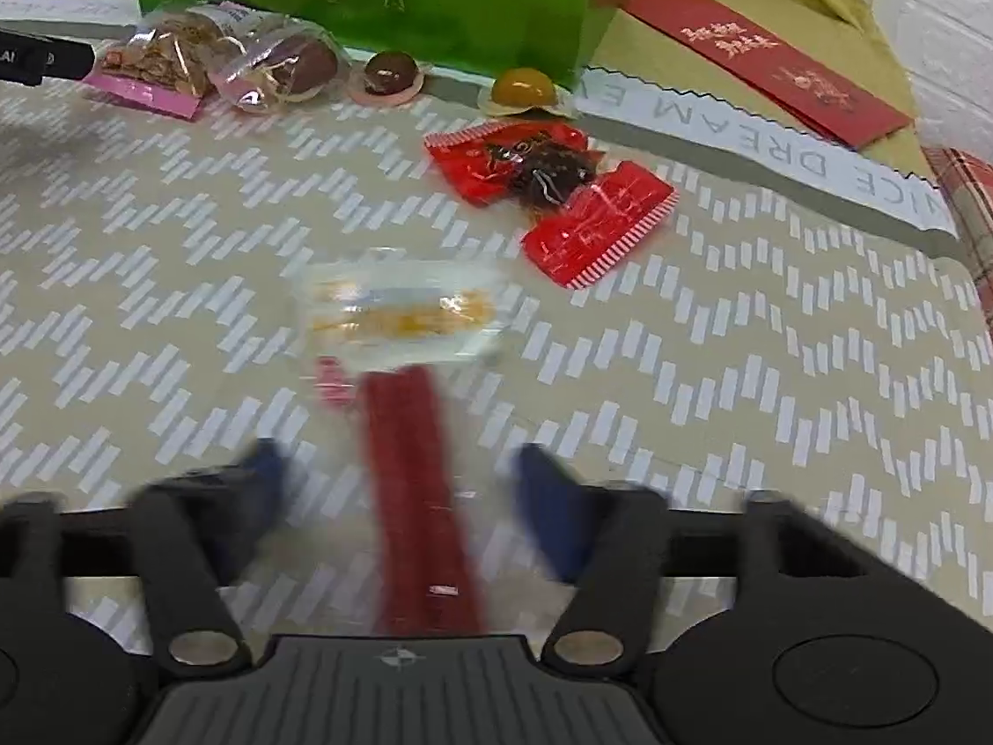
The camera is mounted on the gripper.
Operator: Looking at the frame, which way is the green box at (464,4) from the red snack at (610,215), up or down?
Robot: up
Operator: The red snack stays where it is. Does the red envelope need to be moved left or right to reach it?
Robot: left
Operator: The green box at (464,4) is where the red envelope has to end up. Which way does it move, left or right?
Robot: left
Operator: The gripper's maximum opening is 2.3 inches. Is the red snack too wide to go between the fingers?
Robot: No.
